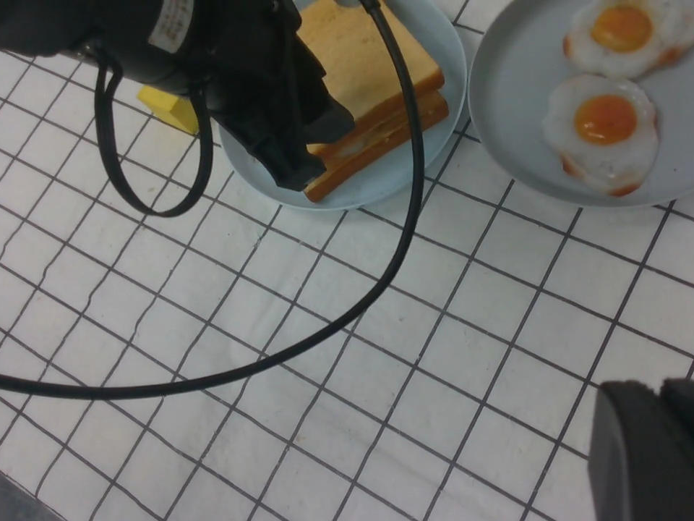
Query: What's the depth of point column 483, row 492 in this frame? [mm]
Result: Depth: 371 mm.
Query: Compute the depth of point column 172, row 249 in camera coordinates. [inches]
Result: Somewhere near 19.3 in.
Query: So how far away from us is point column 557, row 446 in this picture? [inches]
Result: 14.5 in.
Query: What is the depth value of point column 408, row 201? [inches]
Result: 17.6 in, roughly.
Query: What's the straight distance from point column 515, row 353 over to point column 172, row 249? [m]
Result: Around 0.257 m.
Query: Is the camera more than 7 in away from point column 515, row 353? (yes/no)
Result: yes
